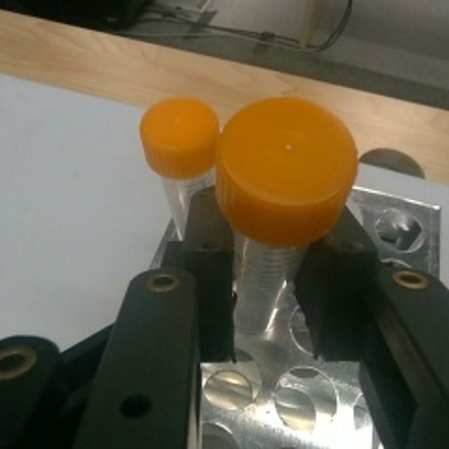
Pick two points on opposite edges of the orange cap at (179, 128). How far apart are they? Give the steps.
True span ≈ 2.2 cm
Edges: (179, 98), (179, 178)
Span in pixels = 178 - 98 = 80 px
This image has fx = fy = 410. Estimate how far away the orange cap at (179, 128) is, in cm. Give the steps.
Distance from the camera = focal length * true span / span in pixels = 410 * 2.2 / 80 = 11.3 cm
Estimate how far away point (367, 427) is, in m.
0.12
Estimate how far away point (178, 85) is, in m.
0.34
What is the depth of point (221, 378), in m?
0.12
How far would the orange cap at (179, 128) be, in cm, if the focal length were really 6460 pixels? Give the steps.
Distance from the camera = focal length * true span / span in pixels = 6460 * 2.2 / 80 = 177.7 cm
